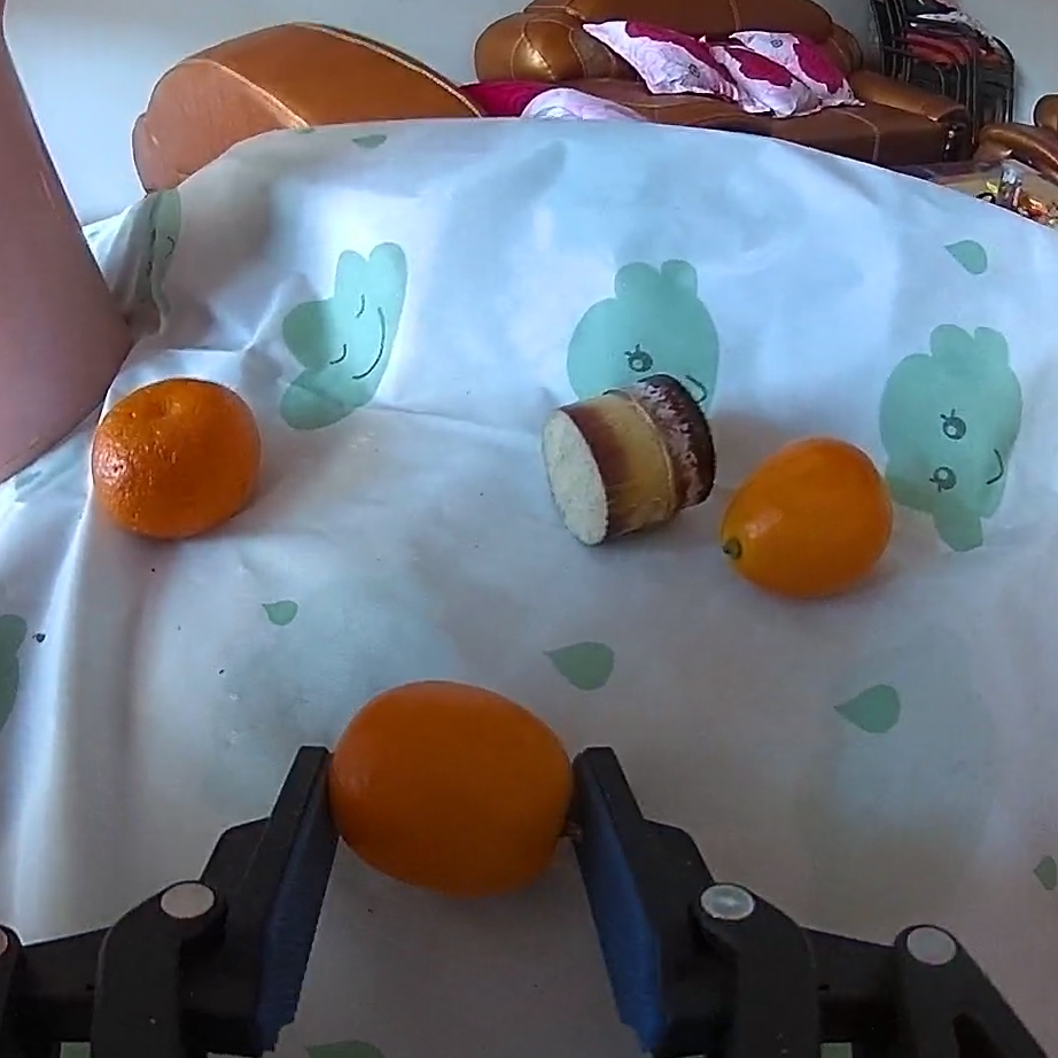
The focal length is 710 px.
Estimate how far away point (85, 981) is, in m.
0.06
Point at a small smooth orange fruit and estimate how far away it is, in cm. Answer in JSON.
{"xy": [449, 787], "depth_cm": 10.1}
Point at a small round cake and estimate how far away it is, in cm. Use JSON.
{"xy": [627, 473], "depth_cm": 14.5}
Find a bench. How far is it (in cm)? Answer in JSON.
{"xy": [786, 277], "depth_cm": 17.1}
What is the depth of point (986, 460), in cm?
14.9
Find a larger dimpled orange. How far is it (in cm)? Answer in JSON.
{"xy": [177, 473], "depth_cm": 16.6}
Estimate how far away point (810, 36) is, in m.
2.08
